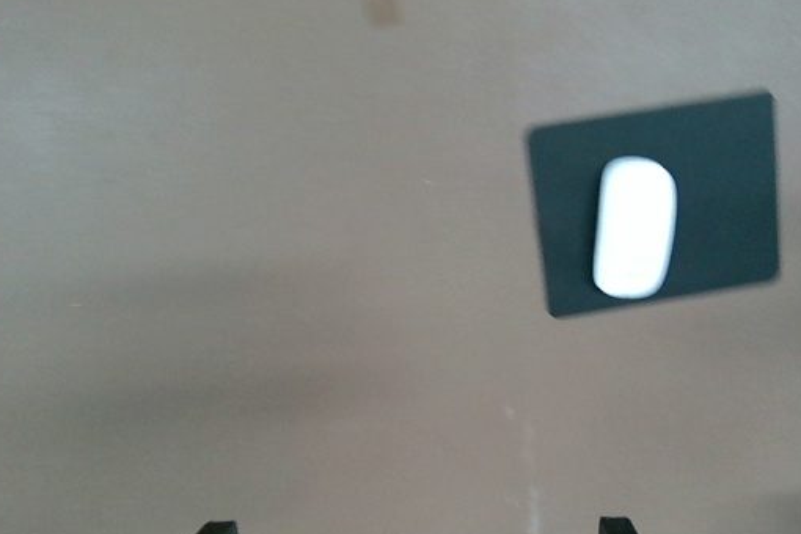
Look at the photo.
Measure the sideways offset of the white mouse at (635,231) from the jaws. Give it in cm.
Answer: 15 cm right
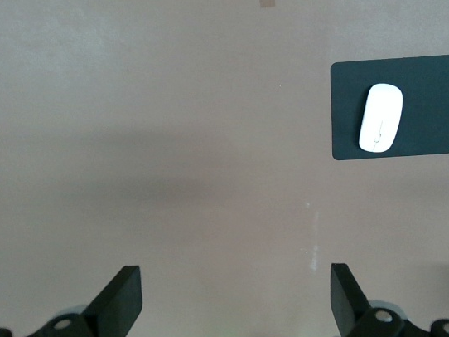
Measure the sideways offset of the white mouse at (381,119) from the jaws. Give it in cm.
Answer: 21 cm right
